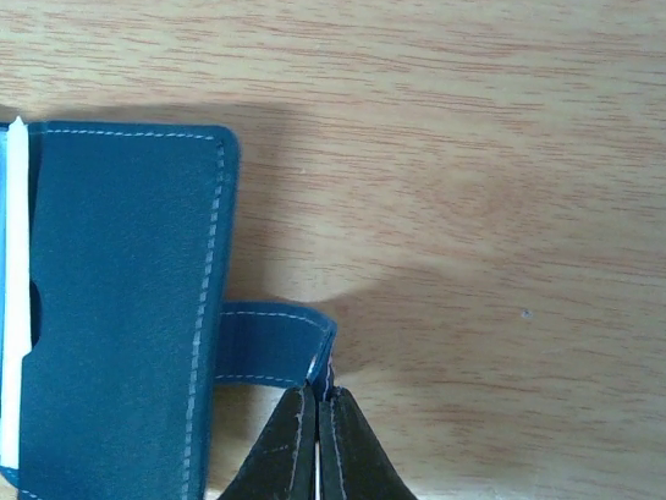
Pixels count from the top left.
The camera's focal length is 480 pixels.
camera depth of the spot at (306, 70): 12.2 cm.
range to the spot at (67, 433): 11.6 cm.
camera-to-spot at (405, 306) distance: 12.0 cm.
